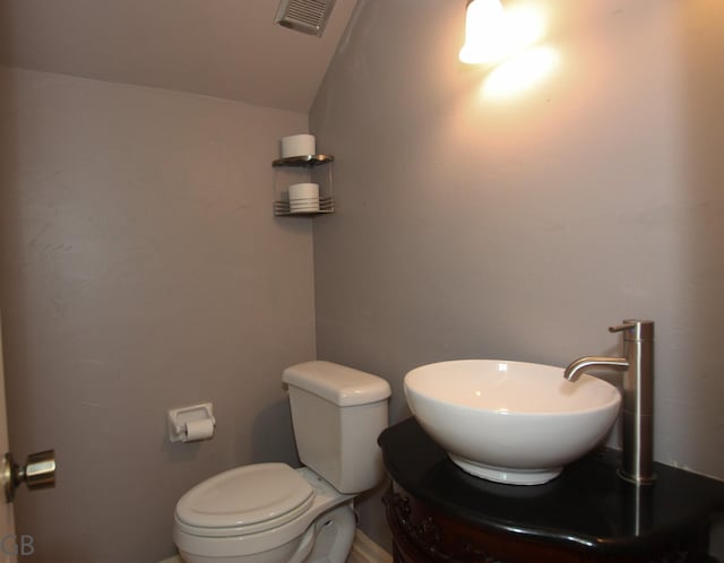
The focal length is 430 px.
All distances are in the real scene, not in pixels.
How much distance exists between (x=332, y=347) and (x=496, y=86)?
126 cm

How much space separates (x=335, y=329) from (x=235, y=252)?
1.83ft

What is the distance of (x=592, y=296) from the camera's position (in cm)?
102

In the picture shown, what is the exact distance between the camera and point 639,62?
3.02 feet

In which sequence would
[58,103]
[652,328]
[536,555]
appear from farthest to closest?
[58,103] → [652,328] → [536,555]

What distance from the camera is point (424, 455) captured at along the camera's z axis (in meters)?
0.97

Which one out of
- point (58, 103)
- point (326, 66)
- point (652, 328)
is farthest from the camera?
point (326, 66)

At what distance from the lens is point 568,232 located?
3.49 ft

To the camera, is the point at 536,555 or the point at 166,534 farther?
the point at 166,534

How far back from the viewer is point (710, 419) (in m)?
0.85

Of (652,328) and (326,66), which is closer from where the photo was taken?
(652,328)

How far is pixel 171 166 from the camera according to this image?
5.69 ft

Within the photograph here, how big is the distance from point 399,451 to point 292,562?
2.62 feet

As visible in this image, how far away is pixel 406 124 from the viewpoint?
1498 millimetres

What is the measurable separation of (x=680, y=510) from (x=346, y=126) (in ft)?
5.27

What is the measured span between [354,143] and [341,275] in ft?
1.83

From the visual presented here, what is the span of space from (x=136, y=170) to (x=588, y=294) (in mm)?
1625

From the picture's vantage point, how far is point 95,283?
1.60m

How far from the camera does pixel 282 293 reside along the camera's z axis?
201cm

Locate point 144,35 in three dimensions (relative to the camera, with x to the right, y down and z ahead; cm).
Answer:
(-77, -87, 152)

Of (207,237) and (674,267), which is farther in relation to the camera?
(207,237)

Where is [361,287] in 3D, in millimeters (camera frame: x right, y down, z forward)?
(-2, 26, 1763)

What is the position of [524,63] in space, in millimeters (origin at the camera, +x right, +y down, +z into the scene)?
(426, -572, 1127)
